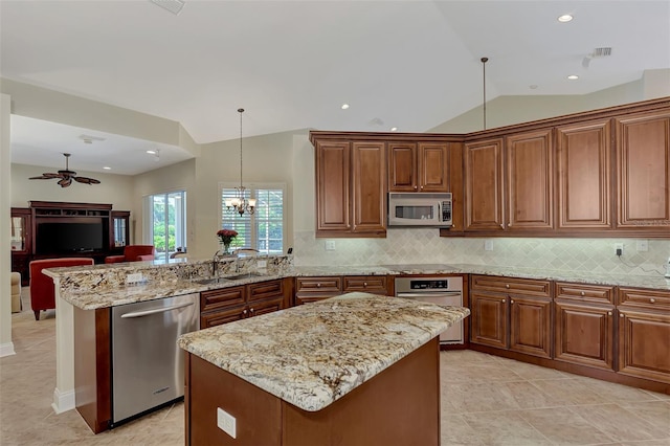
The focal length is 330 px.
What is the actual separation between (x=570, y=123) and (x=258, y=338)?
3.61 m

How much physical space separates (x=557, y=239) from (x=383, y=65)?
3.06 meters

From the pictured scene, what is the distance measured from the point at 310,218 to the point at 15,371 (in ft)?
10.8

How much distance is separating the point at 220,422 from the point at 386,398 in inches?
25.3

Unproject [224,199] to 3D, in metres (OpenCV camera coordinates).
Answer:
(-2.43, -0.52, 7.31)

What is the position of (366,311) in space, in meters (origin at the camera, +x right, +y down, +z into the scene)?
(0.17, 0.48, 1.80)

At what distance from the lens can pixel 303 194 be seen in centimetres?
420

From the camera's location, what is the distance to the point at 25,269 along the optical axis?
783cm

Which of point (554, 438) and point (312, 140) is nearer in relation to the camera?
point (554, 438)

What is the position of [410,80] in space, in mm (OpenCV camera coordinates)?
(1147, -2159, 5027)

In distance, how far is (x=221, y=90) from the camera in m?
4.93

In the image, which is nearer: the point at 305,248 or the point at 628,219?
the point at 628,219

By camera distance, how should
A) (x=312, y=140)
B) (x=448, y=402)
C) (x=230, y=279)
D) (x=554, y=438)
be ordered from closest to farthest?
(x=554, y=438)
(x=448, y=402)
(x=230, y=279)
(x=312, y=140)

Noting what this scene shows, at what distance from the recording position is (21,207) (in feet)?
25.5

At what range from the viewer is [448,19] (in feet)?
12.1

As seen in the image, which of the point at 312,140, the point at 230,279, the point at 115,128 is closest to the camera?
the point at 230,279

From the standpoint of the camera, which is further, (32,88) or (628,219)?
(32,88)

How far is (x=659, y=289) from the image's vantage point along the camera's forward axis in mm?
2652

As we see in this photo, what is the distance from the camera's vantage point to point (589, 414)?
241 centimetres

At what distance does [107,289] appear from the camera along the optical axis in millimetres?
2598

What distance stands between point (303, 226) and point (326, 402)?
10.9 ft

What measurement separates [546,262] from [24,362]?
18.4ft

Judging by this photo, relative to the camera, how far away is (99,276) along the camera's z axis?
8.58 feet
